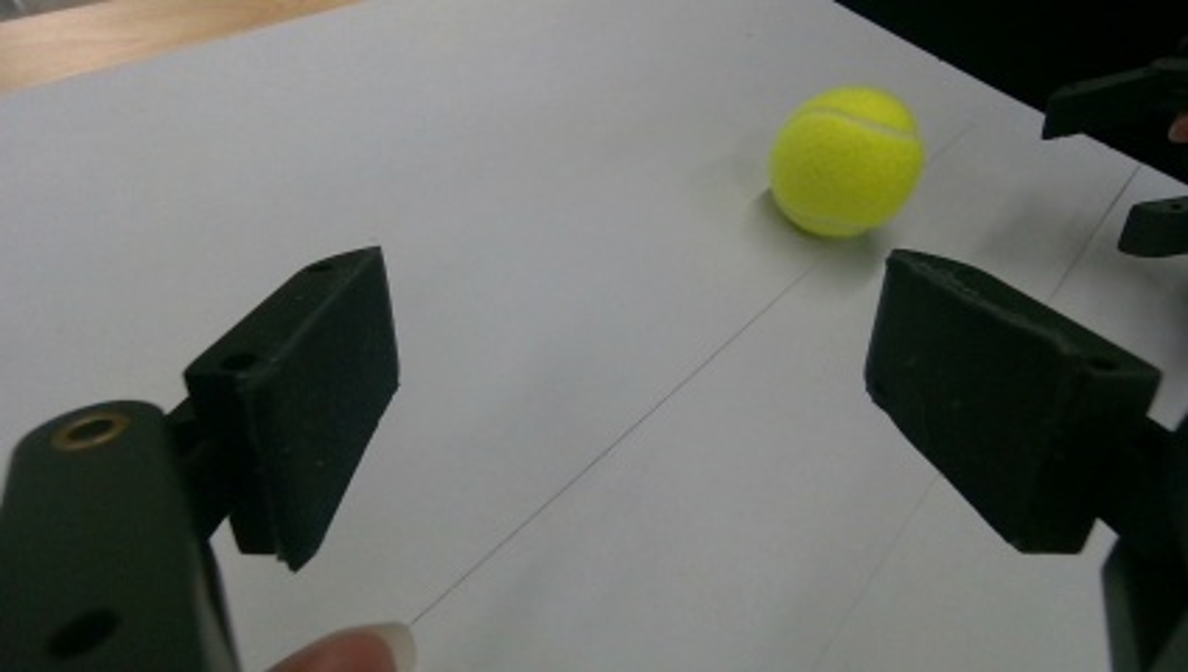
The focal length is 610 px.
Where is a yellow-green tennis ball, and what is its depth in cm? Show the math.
Pixel: (847, 152)
Opposite edges: (824, 92), (865, 229)
Apparent size = sqrt((865 - 824)^2 + (229 - 92)^2) = 143 px
True size: about 6.3 cm
Distance from the camera = focal length * true size / apparent size = 610 * 6.3 / 143 = 26.9 cm
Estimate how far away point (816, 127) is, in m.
0.261
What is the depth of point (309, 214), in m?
0.254
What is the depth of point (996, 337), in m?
0.077
